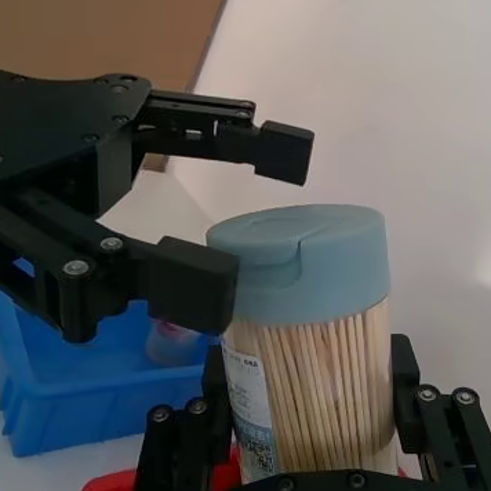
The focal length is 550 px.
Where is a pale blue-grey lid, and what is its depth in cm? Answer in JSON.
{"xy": [320, 266], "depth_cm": 12.6}
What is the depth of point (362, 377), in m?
0.133
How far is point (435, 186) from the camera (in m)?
0.552
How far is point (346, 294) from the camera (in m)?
0.129
